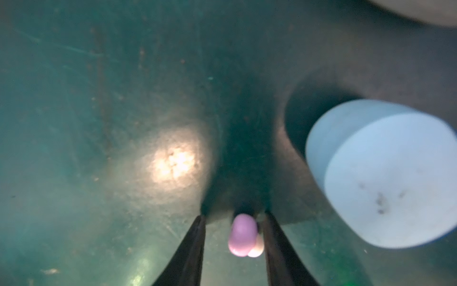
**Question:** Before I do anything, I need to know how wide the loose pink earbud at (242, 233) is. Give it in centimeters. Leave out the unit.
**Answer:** 1.5

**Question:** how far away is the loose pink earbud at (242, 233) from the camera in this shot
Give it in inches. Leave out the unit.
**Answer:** 3.4

